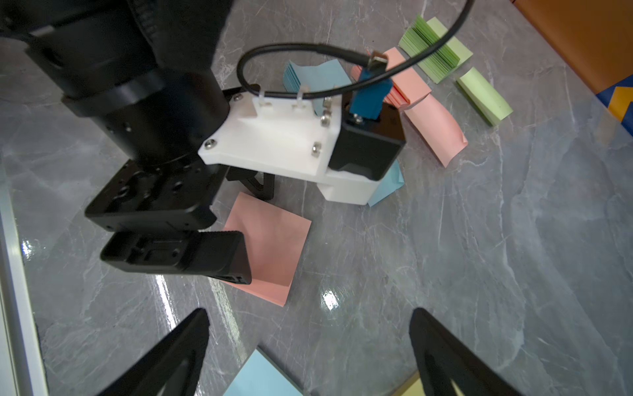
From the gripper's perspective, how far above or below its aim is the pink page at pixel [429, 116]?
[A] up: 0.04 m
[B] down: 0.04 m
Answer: [A] up: 0.04 m
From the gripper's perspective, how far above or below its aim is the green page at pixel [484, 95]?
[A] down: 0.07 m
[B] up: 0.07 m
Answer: [B] up: 0.07 m
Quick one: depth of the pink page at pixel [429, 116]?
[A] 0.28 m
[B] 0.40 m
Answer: [A] 0.28 m
